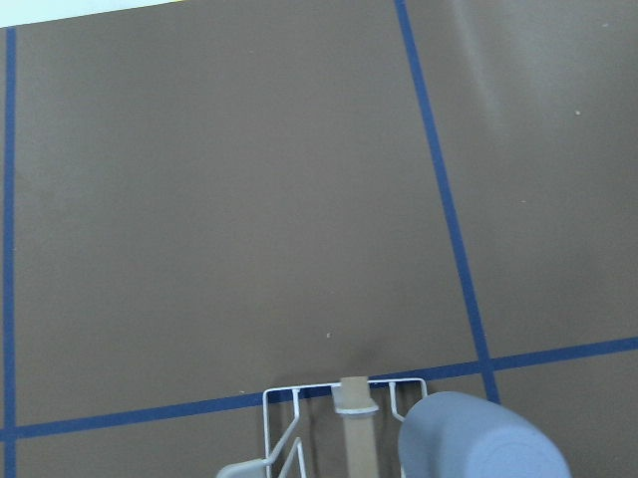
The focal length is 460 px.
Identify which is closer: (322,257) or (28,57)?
(322,257)

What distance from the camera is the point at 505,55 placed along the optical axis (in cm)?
45.1

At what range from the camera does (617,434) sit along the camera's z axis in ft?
1.211

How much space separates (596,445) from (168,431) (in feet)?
1.139

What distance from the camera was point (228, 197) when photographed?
428 mm

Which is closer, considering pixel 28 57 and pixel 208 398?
pixel 208 398

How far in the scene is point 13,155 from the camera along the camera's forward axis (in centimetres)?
44.5

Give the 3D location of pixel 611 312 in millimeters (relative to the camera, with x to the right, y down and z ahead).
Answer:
(249, 61, 392)

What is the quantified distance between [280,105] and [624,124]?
12.75 inches

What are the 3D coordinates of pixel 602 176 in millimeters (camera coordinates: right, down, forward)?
(258, -59, 420)

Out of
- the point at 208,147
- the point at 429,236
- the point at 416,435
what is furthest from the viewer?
the point at 208,147

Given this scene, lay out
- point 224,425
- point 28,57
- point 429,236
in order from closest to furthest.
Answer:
point 224,425, point 429,236, point 28,57

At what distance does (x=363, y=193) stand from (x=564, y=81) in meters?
0.225

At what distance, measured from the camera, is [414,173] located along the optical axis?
42.7 cm

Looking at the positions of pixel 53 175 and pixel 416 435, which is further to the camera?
pixel 53 175

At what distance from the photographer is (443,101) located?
442mm

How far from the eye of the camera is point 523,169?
424mm

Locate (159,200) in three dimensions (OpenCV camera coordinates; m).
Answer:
(-0.149, -0.038, 0.430)

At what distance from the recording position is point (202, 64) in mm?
461

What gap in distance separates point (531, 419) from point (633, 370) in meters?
0.095

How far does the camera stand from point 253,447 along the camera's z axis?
14.93 inches

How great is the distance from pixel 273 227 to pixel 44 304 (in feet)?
0.705

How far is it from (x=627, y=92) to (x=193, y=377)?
47.8 cm
